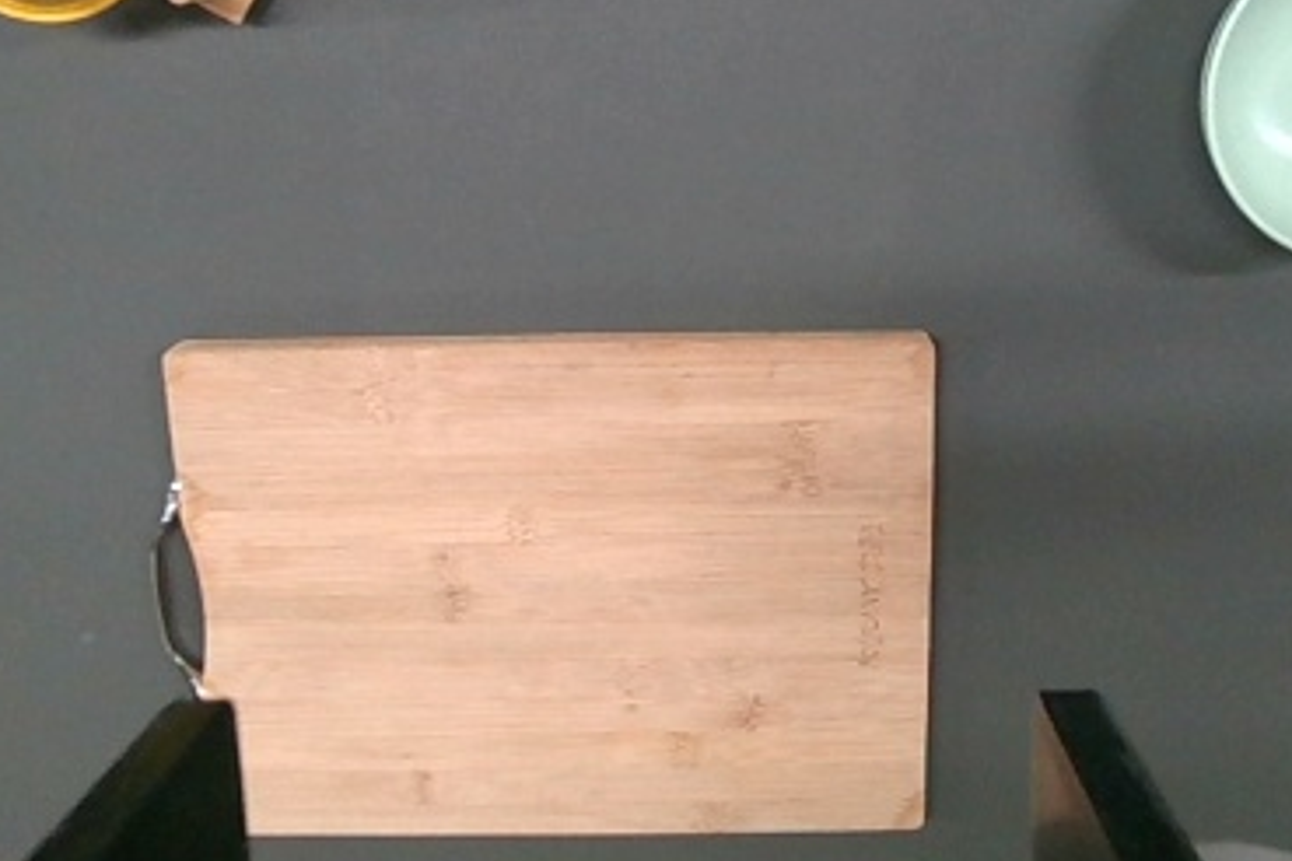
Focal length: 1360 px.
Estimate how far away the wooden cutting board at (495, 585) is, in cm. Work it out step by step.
True size ~ 32.5 cm
Edges: (200, 589), (928, 581)
Apparent size = sqrt((928 - 200)**2 + (589 - 581)**2) = 728 px
Depth = focal length * true size / apparent size = 1360 * 32.5 / 728 = 60.7 cm
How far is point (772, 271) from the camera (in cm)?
58.3
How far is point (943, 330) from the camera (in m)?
0.589
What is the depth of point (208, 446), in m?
0.590
